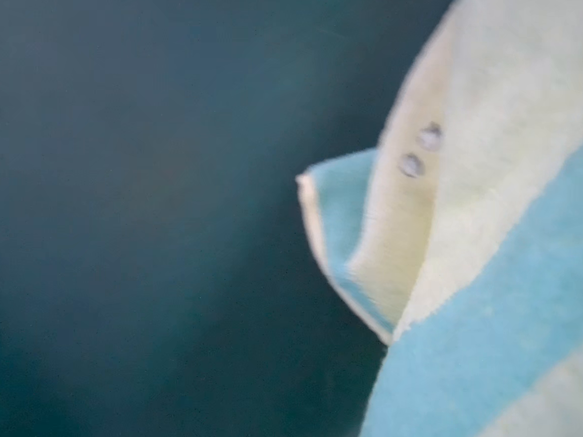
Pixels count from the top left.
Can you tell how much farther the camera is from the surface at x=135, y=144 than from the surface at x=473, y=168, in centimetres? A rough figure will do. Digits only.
7
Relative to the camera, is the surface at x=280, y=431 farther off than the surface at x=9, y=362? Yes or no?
No
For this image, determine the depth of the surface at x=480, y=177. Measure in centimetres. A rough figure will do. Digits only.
10
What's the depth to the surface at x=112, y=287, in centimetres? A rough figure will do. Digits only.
16
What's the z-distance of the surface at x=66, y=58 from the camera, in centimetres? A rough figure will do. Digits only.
19
